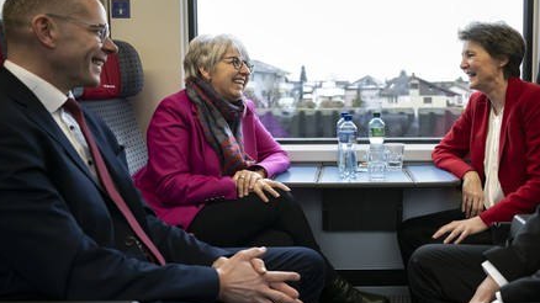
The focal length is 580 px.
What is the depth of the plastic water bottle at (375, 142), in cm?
319.4
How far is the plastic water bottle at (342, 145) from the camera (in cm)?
316.4
